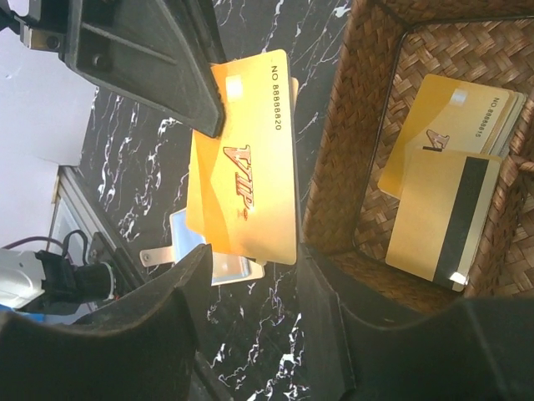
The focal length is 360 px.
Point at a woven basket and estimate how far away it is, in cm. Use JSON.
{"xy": [529, 46], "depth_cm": 22.7}
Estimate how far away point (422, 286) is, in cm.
25.6
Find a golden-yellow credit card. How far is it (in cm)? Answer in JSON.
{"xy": [453, 117], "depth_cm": 23.5}
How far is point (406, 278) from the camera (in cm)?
27.0
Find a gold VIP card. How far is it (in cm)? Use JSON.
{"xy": [450, 177], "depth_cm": 23.4}
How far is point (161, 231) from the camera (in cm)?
52.0
